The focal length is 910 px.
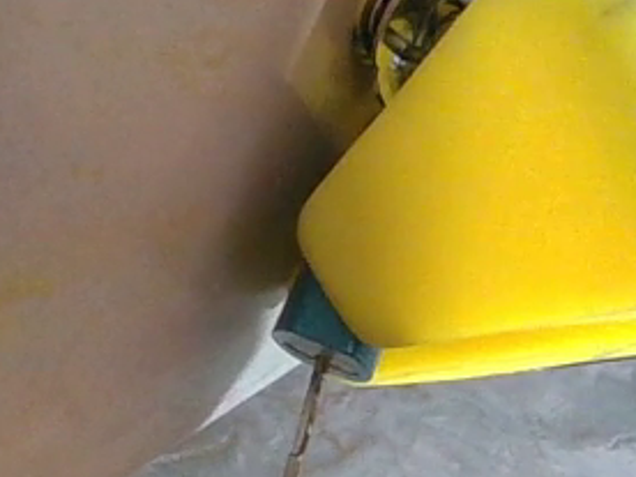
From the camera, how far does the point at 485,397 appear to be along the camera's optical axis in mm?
326

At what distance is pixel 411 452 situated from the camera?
279 millimetres

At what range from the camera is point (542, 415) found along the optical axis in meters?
0.345

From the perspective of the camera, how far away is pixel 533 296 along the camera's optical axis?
0.074m

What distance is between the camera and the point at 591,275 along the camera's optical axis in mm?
72

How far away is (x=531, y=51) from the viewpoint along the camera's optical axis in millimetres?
74

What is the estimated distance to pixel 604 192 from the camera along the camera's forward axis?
2.79 inches

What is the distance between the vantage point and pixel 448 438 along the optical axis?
0.296 metres

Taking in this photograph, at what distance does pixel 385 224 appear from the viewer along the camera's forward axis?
8.1 centimetres

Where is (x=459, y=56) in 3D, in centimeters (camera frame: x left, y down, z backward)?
(-1.2, -1.5, -7.7)
